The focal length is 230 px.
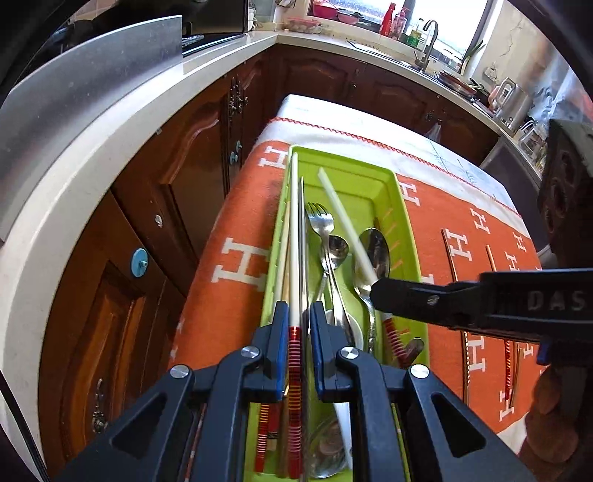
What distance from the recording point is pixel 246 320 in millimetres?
165

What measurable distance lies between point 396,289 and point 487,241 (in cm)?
32.0

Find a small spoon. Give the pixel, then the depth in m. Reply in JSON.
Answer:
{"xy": [338, 248], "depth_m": 0.195}

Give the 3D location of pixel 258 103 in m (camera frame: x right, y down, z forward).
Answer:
(-0.132, -0.539, 0.692)

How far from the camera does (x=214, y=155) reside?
0.448m

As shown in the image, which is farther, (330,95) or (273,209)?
(330,95)

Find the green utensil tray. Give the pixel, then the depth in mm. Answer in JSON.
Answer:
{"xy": [410, 237], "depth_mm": 179}

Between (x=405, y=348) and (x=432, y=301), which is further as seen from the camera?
(x=405, y=348)

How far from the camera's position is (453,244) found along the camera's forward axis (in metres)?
0.253

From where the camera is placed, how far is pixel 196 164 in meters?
0.365

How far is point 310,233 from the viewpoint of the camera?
0.203 meters

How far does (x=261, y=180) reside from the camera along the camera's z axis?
0.240m

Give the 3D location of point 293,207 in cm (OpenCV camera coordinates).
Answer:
(-0.1, -3.1, 15.8)

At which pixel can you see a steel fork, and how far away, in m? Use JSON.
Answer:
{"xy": [318, 219], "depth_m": 0.200}

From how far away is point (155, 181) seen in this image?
0.801ft

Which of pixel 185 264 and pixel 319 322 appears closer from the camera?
pixel 319 322

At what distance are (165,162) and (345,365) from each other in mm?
307

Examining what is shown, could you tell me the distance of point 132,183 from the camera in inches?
7.52

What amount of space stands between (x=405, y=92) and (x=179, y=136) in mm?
866

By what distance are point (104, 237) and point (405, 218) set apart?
0.942 ft
